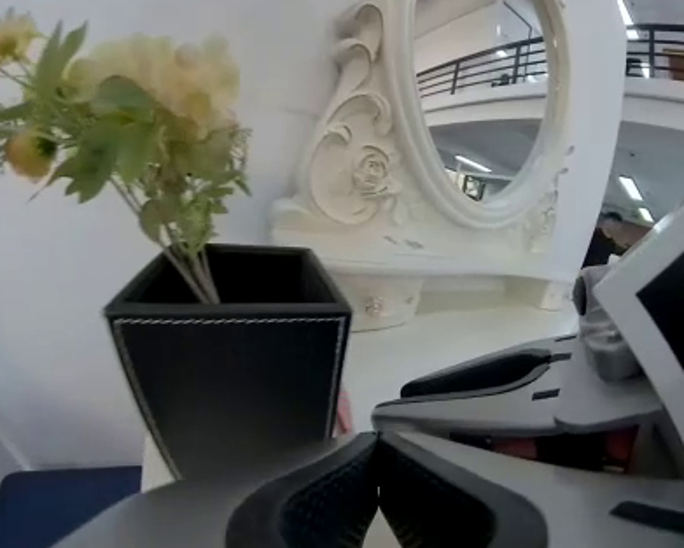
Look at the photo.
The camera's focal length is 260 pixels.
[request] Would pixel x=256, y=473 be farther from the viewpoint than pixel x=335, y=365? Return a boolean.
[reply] False
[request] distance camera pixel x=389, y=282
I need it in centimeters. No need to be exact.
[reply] Around 30 cm.
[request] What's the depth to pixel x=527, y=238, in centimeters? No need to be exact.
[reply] The depth is 57 cm.
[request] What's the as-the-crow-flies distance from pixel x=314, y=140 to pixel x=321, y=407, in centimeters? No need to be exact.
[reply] Roughly 32 cm in a straight line.
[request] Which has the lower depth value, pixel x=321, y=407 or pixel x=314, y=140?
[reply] Should be pixel x=321, y=407.
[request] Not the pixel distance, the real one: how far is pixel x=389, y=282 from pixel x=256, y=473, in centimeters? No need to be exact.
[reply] Around 25 cm, point to point.
